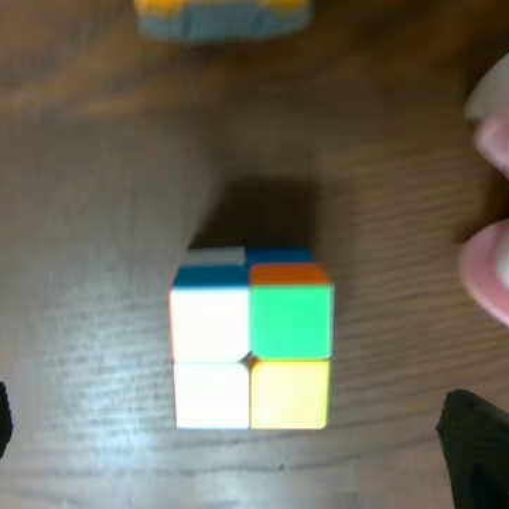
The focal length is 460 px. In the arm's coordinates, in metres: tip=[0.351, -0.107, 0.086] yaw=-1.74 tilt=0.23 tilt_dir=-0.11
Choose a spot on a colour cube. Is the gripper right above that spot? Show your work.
Colour cube: at (250, 294)
Where the gripper would land: (223, 334)
Offset right in the image ~ 0.008 m
Offset up in the image ~ 0.013 m
Image right, in the arm's axes = (cos(yaw), sin(yaw)) = (cos(-1.74), sin(-1.74)) = (-0.168, -0.986)
Image up, in the arm's axes = (-sin(yaw), cos(yaw)) = (0.986, -0.168)
Move = offset right * image right + offset up * image up = 0.008 * (-0.168, -0.986) + 0.013 * (0.986, -0.168) = (0.011, -0.010) m
New position = tip + move = (0.351, -0.107) + (0.011, -0.010) = (0.362, -0.117) m
Distance to move = sqrt(0.011**2 + (-0.010)**2) = 0.015 m
Lined up (within 0.02 m)? 0.015 < 0.02, so yes
